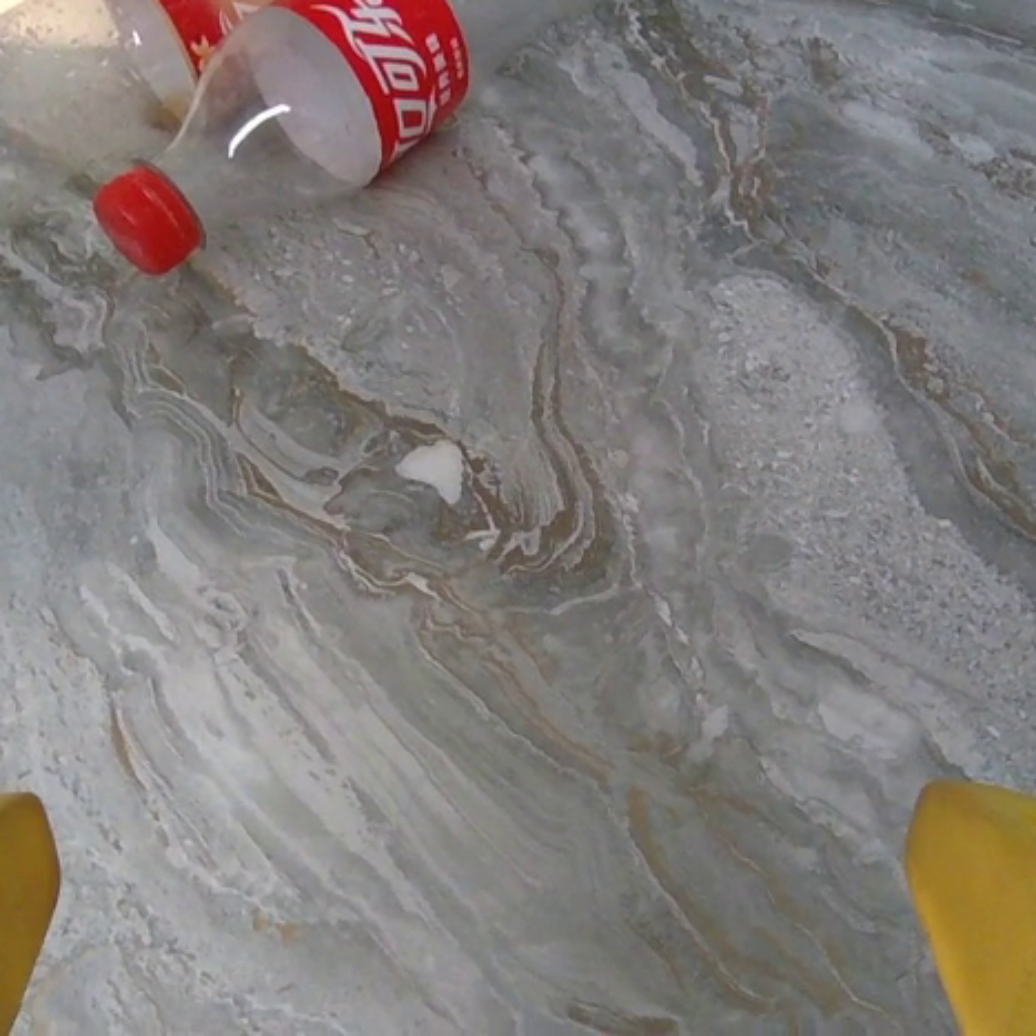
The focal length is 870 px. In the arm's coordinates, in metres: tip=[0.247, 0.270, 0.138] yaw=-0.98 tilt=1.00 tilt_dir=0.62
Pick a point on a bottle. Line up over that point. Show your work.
Bottle: at (340, 76)
Where the gripper would land: (511, 938)
Offset right in the picture ≈ -0.044 m
Offset up in the picture ≈ 0.241 m
Picture right, in the arm's axes = (cos(yaw), sin(yaw)) = (cos(-0.98), sin(-0.98)) = (0.557, -0.830)
Picture up, in the arm's axes = (-sin(yaw), cos(yaw)) = (0.830, 0.557)
Move = offset right × picture right + offset up × picture up = -0.044 × (0.557, -0.830) + 0.241 × (0.830, 0.557) = (0.176, 0.171) m
Target = tip + move = (0.247, 0.270) + (0.176, 0.171) = (0.423, 0.441) m
Length of the move = √(0.176² + 0.171²) = 0.245 m
Lined up before the move (within 0.02 m)? 0.245 ≥ 0.02, so no
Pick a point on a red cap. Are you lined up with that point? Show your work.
Red cap: at (147, 216)
Where the gripper would land: (511, 938)
Offset right in the picture ≈ -0.102 m
Offset up in the picture ≈ 0.195 m
Picture right, in the arm's axes = (cos(yaw), sin(yaw)) = (cos(-0.98), sin(-0.98)) = (0.557, -0.830)
Picture up, in the arm's axes = (-sin(yaw), cos(yaw)) = (0.830, 0.557)
Move = offset right × picture right + offset up × picture up = -0.102 × (0.557, -0.830) + 0.195 × (0.830, 0.557) = (0.105, 0.193) m
Target = tip + move = (0.247, 0.270) + (0.105, 0.193) = (0.352, 0.463) m
Length of the move = √(0.105² + 0.193²) = 0.220 m
Lined up (within 0.02 m)? 0.220 ≥ 0.02, so no
